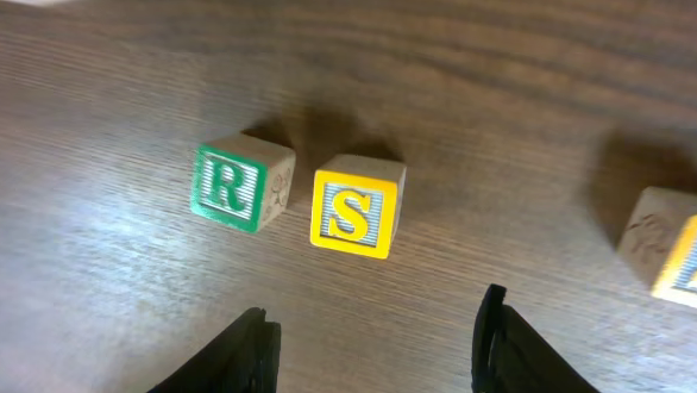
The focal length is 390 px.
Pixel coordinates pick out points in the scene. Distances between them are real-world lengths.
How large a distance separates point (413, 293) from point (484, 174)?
6.5cm

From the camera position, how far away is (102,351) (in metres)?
0.245

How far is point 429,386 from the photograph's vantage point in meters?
0.194

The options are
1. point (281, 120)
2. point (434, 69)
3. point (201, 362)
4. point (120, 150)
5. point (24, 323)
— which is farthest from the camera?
point (24, 323)

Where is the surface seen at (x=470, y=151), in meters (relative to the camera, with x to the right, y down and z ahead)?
(0.049, -0.018, 0.155)

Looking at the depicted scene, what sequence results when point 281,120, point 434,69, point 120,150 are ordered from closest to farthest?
1. point 434,69
2. point 281,120
3. point 120,150

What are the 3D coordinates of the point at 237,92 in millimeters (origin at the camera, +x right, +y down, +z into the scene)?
(-50, -46, 172)

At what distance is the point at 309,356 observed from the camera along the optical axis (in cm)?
20.7

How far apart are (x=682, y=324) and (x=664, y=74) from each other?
0.102 meters

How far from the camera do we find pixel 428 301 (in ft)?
0.591

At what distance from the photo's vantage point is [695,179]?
13.9cm

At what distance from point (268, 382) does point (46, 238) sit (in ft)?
0.702

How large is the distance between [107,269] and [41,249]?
47 mm

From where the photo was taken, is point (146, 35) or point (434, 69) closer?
point (434, 69)

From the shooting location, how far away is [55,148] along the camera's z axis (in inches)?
8.10

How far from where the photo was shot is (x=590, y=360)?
170 millimetres

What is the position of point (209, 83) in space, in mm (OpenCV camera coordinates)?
(-63, -51, 174)

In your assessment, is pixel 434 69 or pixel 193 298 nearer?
pixel 434 69

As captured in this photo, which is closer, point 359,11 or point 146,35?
point 359,11

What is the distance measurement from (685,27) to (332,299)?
176 mm

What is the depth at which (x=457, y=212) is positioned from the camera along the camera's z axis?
16.4 centimetres

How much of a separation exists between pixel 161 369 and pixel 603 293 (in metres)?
0.244

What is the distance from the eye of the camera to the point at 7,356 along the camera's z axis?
0.269 meters
